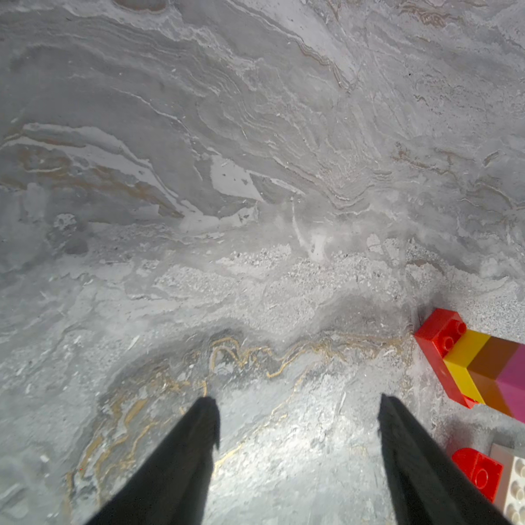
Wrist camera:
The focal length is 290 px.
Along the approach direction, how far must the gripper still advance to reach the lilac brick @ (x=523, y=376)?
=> approximately 5.7 centimetres
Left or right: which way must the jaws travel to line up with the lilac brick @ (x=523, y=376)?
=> right
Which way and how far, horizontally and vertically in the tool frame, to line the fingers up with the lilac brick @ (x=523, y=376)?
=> right by 12.9 centimetres and down by 4.9 centimetres
